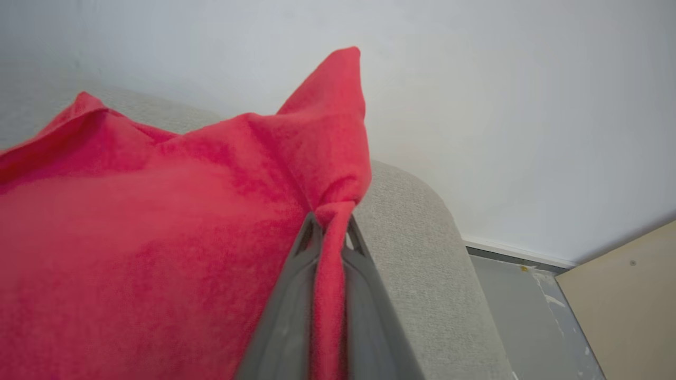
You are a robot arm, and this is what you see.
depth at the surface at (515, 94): 38.3 cm.
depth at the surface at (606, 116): 40.6 cm.
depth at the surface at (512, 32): 32.4 cm.
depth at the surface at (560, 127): 42.1 cm.
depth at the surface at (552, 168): 48.4 cm.
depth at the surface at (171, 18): 31.1 cm.
